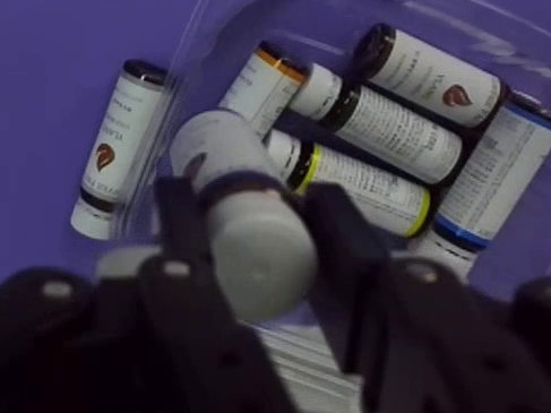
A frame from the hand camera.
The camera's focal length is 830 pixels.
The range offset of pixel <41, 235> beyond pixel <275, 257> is 21.8 cm.
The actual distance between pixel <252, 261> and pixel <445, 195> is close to 23.2 cm.
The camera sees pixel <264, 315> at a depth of 16.7 cm.
